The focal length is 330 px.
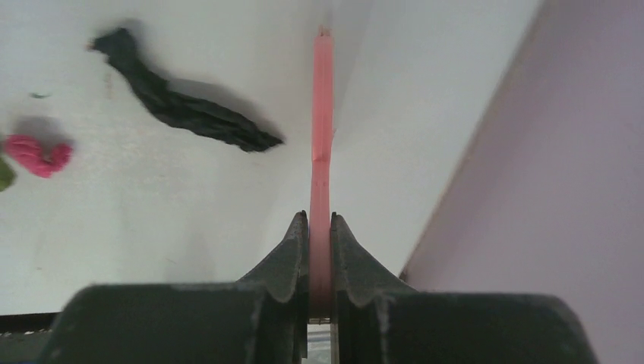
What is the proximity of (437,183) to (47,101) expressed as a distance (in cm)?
35.0

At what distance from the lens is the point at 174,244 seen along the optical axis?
13.00 inches

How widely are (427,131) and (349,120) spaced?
0.267 ft

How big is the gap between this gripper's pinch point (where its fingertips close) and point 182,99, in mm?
156

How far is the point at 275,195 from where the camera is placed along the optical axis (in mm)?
321

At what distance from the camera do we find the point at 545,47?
0.926 ft

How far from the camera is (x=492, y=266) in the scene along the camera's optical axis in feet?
1.183

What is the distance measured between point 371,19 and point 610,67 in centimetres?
19.3

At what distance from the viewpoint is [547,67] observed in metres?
0.287

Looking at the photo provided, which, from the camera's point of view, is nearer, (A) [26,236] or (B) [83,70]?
(B) [83,70]

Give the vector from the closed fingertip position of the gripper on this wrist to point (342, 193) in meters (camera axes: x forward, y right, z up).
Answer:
(0.188, 0.019, 0.005)

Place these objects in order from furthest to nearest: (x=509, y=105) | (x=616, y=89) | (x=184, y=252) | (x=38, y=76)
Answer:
1. (x=184, y=252)
2. (x=509, y=105)
3. (x=616, y=89)
4. (x=38, y=76)

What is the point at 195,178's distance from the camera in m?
0.291

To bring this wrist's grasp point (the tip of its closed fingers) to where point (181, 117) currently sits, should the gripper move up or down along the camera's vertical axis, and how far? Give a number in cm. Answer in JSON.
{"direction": "up", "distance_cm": 6.5}

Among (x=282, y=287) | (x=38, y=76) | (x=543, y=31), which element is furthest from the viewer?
(x=543, y=31)

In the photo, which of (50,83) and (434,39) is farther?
(434,39)

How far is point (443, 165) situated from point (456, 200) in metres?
0.095

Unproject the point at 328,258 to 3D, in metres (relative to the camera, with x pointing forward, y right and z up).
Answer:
(0.097, 0.001, -0.023)

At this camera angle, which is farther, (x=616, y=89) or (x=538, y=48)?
(x=538, y=48)

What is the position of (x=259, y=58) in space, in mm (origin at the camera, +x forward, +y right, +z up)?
(242, -49, 92)

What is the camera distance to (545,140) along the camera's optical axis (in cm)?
30.2

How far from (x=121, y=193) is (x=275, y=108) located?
0.508ft

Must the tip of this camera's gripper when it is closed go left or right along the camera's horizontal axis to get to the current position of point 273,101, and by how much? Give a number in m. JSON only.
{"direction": "left", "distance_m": 0.040}

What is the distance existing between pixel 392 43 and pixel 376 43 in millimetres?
13

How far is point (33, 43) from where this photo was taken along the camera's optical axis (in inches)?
8.17

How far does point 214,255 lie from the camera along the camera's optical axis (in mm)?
352

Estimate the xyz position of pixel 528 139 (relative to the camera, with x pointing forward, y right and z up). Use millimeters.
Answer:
(314, 197, 42)
